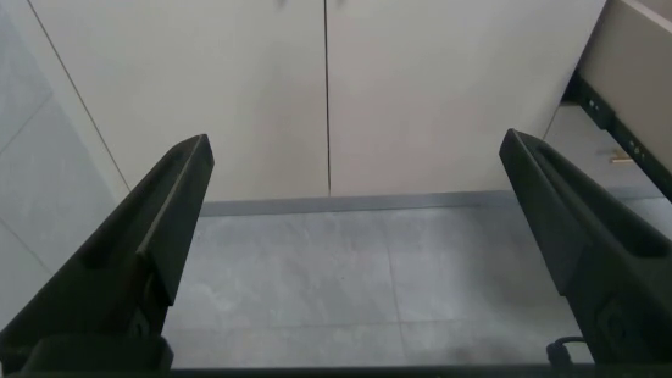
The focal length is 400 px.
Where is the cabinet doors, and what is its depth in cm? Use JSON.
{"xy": [331, 61], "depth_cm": 63.5}
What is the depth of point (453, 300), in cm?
83.1
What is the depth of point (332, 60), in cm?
63.3
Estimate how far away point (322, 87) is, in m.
0.668
